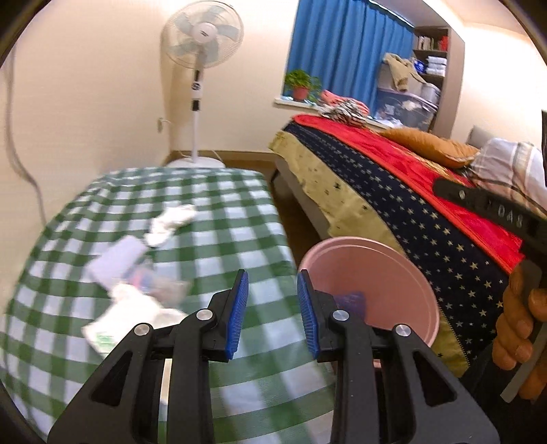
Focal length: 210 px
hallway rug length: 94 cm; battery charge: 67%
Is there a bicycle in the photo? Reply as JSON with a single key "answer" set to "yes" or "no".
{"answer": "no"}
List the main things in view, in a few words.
checked cloth, crumpled tissues, pink tub, fan, potted plant, blue curtain, gripper
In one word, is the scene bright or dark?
Bright
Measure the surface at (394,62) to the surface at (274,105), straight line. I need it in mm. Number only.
1564
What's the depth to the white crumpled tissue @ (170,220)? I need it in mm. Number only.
304
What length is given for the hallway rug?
94 cm
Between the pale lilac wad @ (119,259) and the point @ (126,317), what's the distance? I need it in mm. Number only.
97
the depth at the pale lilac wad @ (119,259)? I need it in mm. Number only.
224
